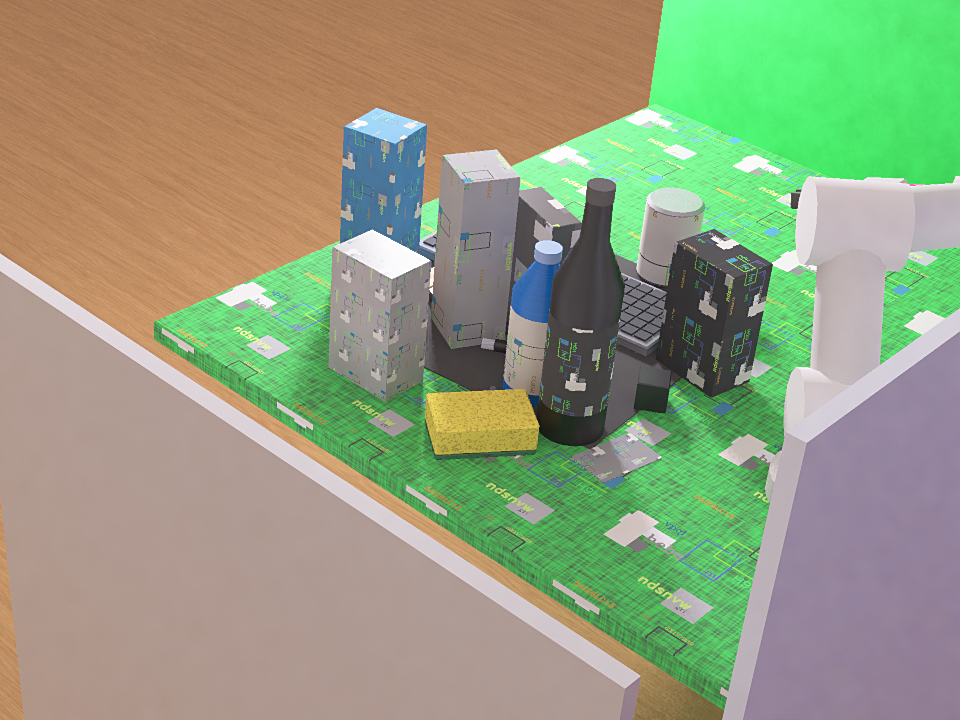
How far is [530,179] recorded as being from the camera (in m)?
2.320

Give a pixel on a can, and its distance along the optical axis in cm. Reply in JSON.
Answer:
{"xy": [666, 228], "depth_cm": 204.1}

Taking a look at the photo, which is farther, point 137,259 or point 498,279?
point 137,259

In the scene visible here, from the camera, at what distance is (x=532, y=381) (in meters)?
1.829

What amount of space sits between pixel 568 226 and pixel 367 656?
0.587m

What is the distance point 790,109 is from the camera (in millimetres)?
2403

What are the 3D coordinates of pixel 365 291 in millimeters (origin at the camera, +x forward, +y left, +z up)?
(1785, 125, 75)

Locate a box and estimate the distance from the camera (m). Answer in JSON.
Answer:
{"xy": [383, 178], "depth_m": 1.955}

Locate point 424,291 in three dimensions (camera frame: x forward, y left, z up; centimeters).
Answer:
(180.1, 6.1, 7.5)

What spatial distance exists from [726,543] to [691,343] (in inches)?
11.75

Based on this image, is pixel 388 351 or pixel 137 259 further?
pixel 137 259

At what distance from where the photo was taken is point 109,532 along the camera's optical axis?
173.4 centimetres

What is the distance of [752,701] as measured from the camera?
1480 millimetres

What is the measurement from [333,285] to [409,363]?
12.2 centimetres

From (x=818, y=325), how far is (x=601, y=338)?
0.223 meters

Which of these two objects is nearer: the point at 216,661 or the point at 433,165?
the point at 216,661

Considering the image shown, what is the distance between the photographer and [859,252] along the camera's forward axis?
1651mm

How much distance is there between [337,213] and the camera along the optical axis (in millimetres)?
3748

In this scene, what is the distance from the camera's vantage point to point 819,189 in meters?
1.649
